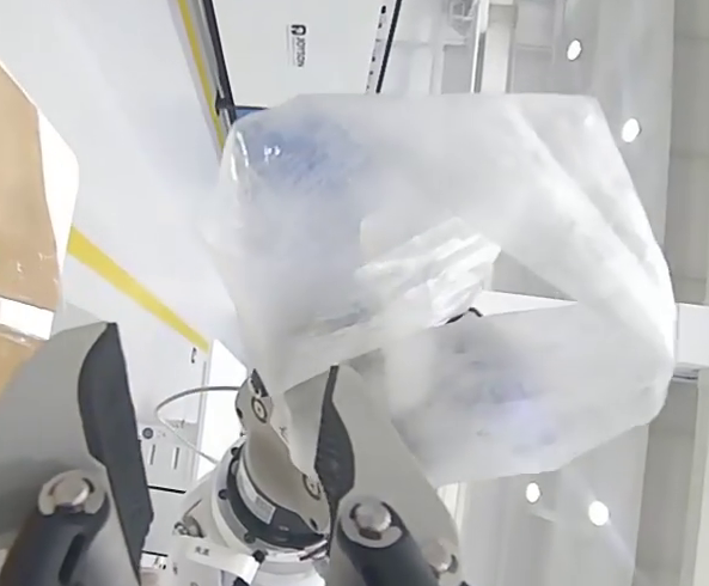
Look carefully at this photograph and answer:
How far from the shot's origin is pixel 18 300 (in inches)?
9.00

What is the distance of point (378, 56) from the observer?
349.3 cm

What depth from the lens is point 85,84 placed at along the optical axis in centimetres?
201.7

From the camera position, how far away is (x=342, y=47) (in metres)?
3.429

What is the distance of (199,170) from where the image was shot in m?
3.817

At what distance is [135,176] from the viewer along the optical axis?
8.645ft

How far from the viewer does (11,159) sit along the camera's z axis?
0.250 m

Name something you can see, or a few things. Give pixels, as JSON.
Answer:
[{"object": "clear crumpled plastic bag", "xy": [463, 286]}]

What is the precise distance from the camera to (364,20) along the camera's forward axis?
322.9cm
